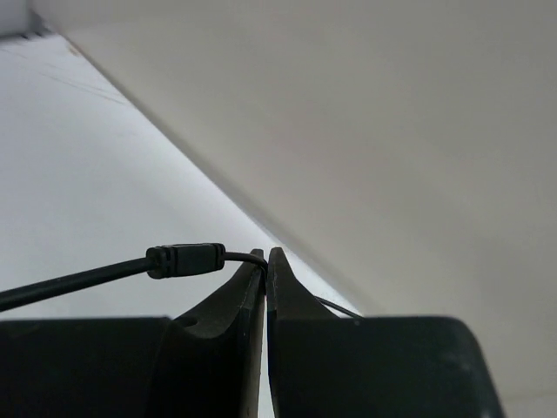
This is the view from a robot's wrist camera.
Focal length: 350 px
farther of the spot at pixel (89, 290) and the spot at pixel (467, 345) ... the spot at pixel (89, 290)
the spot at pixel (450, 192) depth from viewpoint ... 44.3 centimetres
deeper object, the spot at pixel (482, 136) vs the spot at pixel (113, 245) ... the spot at pixel (113, 245)
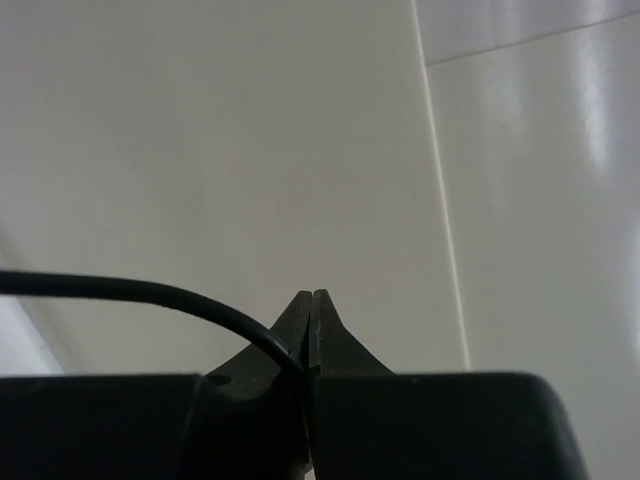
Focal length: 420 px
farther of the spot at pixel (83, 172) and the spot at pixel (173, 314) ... the spot at pixel (173, 314)
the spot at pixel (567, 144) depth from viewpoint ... 41.8 centimetres
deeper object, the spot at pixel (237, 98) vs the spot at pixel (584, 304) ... the spot at pixel (584, 304)
